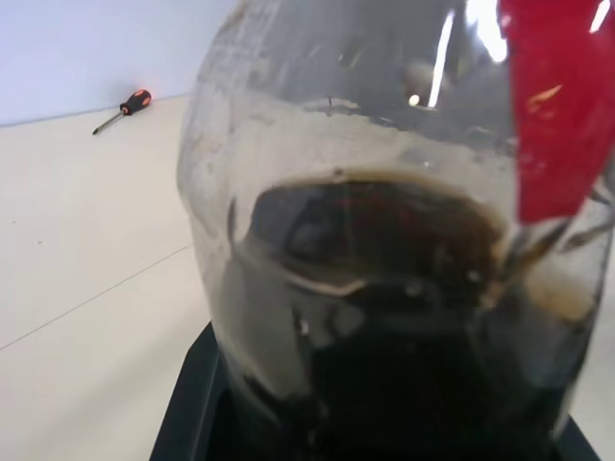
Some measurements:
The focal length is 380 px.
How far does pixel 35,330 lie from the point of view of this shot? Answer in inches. Its depth is about 9.8 in.
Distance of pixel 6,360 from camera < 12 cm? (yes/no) No.
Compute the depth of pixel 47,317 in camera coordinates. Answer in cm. It's roughly 25.8 cm from the lens.
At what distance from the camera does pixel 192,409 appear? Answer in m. Maybe 0.065 m.
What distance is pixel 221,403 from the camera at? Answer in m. Estimated at 0.066 m.
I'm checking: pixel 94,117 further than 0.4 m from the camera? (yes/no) Yes.
